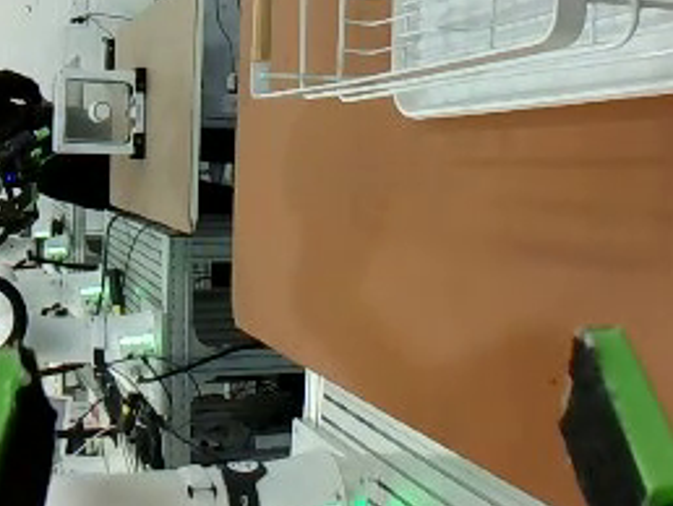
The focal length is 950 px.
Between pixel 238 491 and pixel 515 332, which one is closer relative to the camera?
pixel 515 332

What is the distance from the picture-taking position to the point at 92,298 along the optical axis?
9.461ft

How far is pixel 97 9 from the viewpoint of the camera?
529.8 cm

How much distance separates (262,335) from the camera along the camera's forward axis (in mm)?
1150

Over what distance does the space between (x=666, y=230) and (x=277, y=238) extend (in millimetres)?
643

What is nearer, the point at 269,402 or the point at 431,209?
the point at 431,209

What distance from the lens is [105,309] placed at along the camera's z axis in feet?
9.057

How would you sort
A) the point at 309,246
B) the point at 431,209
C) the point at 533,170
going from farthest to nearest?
the point at 309,246, the point at 431,209, the point at 533,170

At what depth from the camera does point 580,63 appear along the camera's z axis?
0.560 metres

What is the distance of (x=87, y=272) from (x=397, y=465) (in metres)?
2.199

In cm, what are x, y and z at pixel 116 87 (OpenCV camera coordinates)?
(-62.0, -45.7, 258.2)

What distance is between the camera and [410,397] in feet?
2.584

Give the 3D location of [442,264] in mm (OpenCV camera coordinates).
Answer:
(83, 10, 743)

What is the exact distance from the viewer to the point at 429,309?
761mm

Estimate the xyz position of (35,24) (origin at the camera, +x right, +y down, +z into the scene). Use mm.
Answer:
(-1740, -1286, 5155)

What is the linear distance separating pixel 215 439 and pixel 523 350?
6.409ft

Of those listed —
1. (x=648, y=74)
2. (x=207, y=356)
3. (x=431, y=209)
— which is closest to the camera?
(x=648, y=74)

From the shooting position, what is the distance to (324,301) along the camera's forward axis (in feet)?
3.161

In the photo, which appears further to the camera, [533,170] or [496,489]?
[496,489]

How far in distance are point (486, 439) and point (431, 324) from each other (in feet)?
0.382

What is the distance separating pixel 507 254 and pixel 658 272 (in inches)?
6.18

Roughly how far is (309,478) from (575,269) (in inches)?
24.69

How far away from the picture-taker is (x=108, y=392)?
8.202 ft
